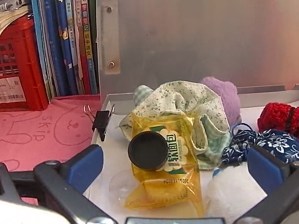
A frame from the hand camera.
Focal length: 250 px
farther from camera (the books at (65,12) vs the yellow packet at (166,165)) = the books
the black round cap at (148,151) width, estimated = 1.4 inches
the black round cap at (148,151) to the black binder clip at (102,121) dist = 3.7 inches
